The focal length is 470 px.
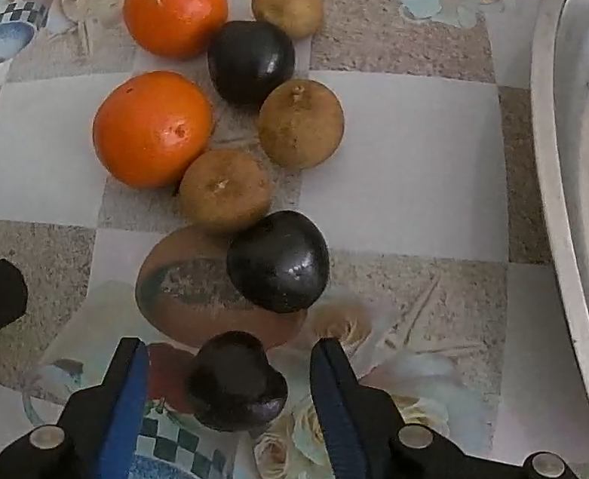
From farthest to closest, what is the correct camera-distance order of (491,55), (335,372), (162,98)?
(491,55) > (162,98) > (335,372)

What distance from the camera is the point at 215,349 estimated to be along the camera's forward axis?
11.5 cm

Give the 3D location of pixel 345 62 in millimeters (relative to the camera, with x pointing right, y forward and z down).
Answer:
(19, 149, -59)

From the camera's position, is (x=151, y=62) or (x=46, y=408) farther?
(x=151, y=62)

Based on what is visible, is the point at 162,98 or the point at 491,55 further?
the point at 491,55

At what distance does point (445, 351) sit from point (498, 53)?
103mm

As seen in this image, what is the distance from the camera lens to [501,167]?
13.6 cm

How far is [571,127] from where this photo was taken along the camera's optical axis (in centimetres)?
12.9

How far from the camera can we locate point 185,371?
129 mm

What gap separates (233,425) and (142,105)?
0.090m

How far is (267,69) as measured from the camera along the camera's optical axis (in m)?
0.132

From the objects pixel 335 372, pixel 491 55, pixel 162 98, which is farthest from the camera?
pixel 491 55

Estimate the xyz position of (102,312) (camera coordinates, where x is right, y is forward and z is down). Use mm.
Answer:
(-60, 136, 23)

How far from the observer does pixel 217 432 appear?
0.406 ft

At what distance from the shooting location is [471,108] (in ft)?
0.463

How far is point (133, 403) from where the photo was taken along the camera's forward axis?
0.093 meters

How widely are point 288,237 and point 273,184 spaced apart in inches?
1.21

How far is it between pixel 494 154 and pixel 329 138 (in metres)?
0.056

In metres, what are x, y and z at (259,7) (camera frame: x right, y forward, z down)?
(-0.009, 0.137, -0.075)

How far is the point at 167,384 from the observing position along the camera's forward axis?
5.05 inches

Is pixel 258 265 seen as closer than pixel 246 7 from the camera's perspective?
Yes

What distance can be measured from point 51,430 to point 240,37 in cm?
11.7
